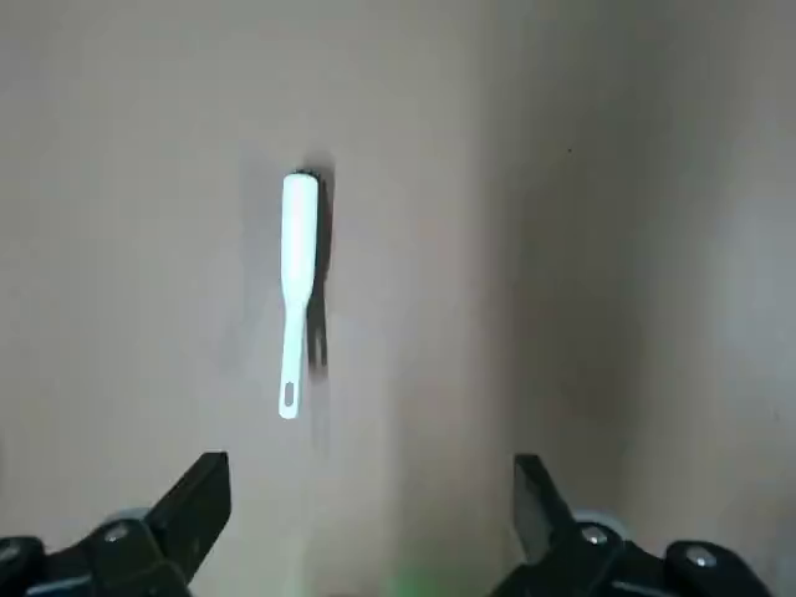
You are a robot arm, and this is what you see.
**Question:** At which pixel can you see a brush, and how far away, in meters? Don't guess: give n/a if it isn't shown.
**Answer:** (295, 285), 0.563 m

